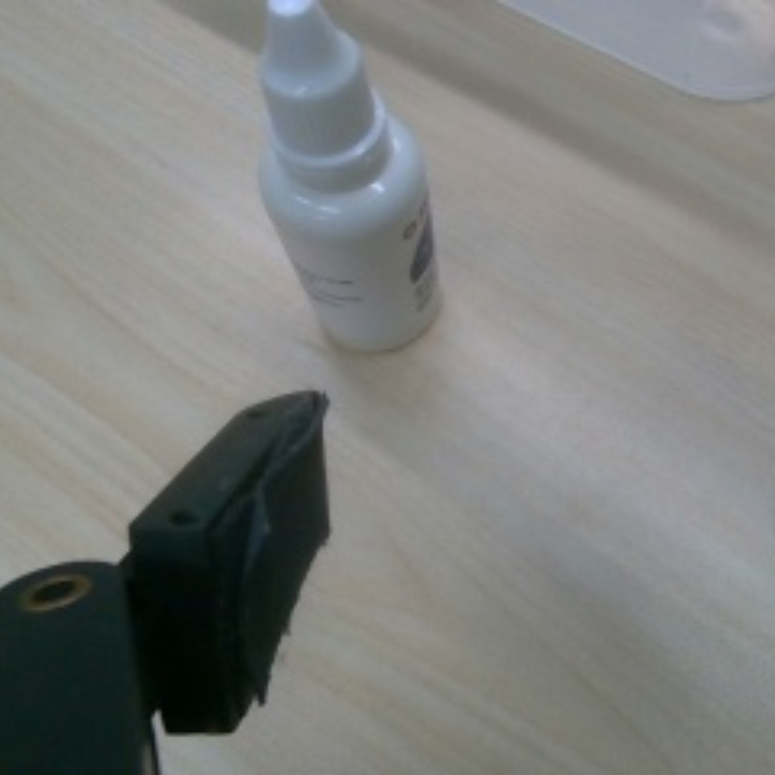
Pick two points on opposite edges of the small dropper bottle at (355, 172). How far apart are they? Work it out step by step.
Physical size ≈ 2.9 cm
Edge pixels: (259, 184), (422, 164)
Size in pixels = √((422 − 259)² + (184 − 164)²) = 164 px
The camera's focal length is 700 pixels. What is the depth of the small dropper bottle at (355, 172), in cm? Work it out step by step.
Depth = focal length × physical size / size in pixels = 700 × 2.9 / 164 = 12.4 cm
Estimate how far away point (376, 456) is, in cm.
16.2
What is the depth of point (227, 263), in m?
0.181
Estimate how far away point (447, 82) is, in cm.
20.2
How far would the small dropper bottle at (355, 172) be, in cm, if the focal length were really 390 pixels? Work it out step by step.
Depth = focal length × physical size / size in pixels = 390 × 2.9 / 164 = 6.9 cm
